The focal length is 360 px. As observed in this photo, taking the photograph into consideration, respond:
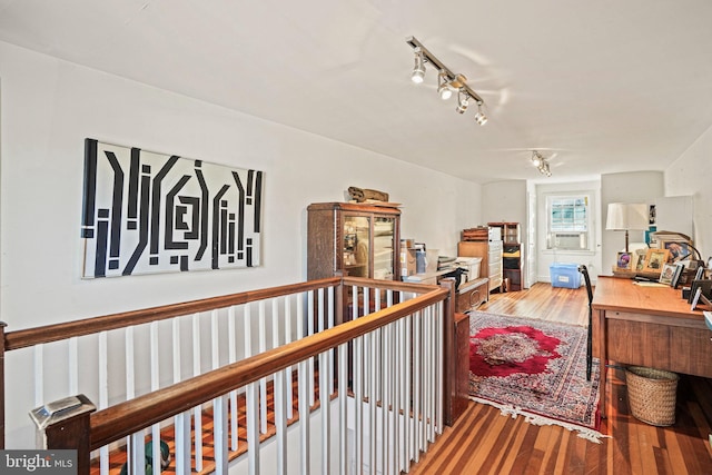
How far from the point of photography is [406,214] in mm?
5176

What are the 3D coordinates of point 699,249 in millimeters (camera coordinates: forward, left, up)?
(3789, -3622, -129)

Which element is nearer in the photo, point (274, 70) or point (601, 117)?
point (274, 70)

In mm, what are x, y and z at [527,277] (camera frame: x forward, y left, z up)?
(7816, -3742, -872)

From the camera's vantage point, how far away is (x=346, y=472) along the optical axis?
1.46m

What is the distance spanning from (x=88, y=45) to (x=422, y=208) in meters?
4.49

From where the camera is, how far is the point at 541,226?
8.51 m

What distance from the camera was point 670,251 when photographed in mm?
3818

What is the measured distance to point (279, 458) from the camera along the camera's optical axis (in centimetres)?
121

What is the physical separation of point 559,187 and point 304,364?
27.6 feet

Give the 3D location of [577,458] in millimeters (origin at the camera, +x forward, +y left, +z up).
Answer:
(2066, -1278, -1274)

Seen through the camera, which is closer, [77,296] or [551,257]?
[77,296]

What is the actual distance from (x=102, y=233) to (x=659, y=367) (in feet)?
11.9

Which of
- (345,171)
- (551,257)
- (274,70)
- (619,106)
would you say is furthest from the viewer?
(551,257)

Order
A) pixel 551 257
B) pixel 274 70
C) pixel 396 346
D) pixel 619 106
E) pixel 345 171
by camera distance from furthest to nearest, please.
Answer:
pixel 551 257, pixel 345 171, pixel 619 106, pixel 274 70, pixel 396 346

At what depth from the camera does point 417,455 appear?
6.52 feet

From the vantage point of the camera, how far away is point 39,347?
1.50m

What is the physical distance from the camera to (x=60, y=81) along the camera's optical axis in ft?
6.72

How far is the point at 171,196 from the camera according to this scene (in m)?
2.50

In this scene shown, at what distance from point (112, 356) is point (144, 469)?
1636mm

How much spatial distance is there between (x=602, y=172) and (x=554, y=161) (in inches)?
67.3

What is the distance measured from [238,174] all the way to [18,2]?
153 cm
